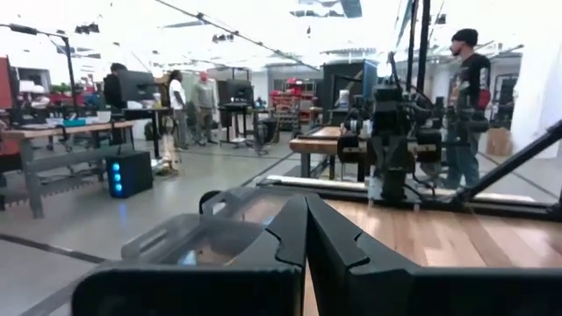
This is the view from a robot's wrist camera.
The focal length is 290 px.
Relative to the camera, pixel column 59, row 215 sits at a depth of 281 cm.
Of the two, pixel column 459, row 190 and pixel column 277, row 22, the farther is pixel column 277, row 22.
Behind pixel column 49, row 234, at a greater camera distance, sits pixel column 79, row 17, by 213 cm.
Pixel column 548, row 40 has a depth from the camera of 368 cm.
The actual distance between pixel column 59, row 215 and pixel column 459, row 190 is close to 344 cm.
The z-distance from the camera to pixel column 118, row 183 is 322 cm.
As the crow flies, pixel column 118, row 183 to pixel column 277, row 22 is 391 cm.
